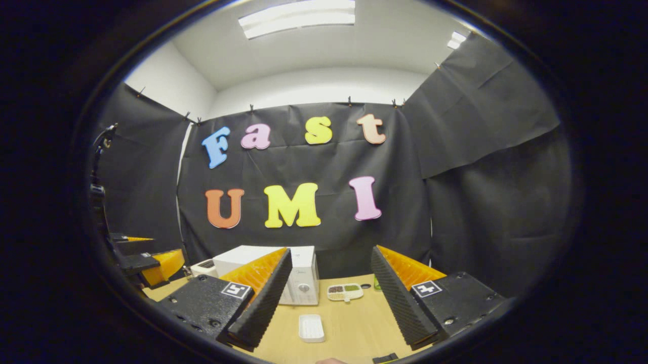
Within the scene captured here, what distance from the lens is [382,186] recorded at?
1012 millimetres

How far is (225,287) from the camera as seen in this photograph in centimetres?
6.3

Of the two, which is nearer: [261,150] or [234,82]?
[261,150]

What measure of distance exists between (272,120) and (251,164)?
0.438m

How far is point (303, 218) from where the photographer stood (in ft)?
3.282

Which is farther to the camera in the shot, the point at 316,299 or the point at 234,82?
the point at 234,82

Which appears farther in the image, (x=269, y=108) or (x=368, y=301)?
(x=269, y=108)

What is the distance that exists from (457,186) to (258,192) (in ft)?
4.031

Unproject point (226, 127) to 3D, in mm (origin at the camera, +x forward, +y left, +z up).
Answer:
(1063, 807, 535)

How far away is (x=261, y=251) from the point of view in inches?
29.72

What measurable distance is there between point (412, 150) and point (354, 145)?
0.437m

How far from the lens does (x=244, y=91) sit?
1641mm

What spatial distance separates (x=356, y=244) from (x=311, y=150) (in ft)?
2.534

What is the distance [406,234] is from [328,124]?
1048mm

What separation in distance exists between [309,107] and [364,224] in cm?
109.9

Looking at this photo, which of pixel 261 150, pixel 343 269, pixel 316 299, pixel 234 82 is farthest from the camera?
pixel 234 82

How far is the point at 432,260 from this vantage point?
828mm

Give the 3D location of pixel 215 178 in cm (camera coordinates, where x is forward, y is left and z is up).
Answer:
(97.3, 78.8, 6.0)

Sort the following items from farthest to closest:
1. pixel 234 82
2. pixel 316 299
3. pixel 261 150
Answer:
pixel 234 82
pixel 261 150
pixel 316 299

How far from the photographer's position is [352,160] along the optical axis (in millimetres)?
1075

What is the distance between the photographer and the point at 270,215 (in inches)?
39.16

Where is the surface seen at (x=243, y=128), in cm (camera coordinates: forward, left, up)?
(110.9, 66.2, 51.8)

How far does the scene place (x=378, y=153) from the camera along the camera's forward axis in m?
1.076
